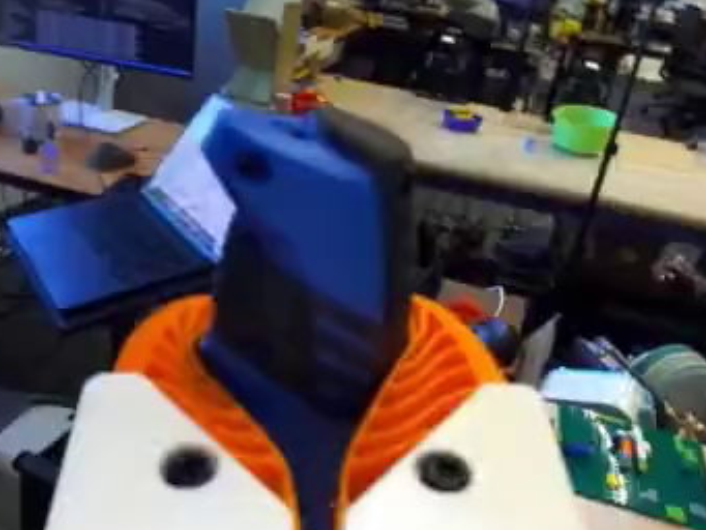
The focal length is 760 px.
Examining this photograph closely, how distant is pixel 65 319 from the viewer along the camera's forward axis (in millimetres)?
954

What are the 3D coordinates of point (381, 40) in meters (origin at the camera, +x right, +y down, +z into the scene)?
(0.172, -1.386, 4.678)

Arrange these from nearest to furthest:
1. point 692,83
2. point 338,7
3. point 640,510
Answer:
point 640,510 → point 338,7 → point 692,83

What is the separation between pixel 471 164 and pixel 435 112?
1.877ft

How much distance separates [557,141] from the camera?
2550 mm

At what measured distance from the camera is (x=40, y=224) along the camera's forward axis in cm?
115.4

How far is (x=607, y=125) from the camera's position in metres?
2.490

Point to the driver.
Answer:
(305, 288)

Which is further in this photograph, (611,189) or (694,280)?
(694,280)

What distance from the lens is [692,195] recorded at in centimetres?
224.1

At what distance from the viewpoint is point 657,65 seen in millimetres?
6777

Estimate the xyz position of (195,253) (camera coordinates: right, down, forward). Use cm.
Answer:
(-24.0, -1.7, 113.7)

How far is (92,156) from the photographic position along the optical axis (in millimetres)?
1753

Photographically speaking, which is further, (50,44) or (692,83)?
(692,83)

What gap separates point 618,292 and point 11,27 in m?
1.877

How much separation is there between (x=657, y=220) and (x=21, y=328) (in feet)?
6.597

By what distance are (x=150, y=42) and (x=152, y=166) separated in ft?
1.197

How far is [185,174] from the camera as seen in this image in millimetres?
1243
